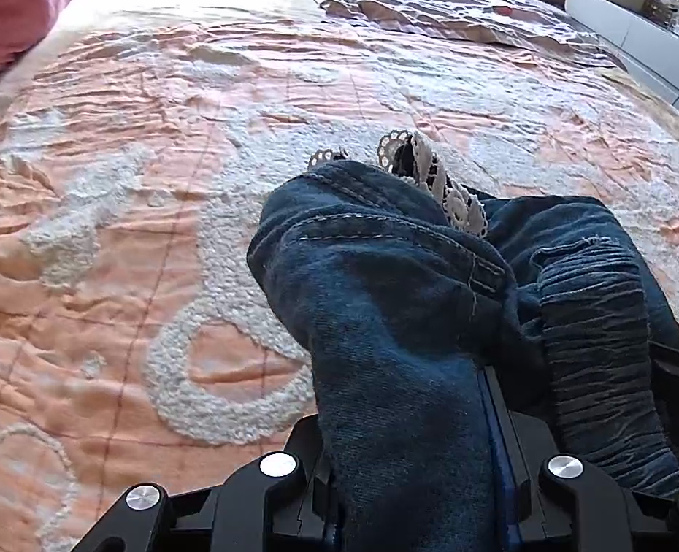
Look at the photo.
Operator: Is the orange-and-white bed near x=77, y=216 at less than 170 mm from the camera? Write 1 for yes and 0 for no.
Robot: 0
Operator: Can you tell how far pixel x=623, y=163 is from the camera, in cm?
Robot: 45.4
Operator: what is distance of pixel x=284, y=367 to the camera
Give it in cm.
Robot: 22.9
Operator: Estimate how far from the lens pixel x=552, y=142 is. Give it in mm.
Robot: 463
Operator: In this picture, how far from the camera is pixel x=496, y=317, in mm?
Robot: 114
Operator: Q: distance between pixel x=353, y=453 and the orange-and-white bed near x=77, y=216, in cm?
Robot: 30.0
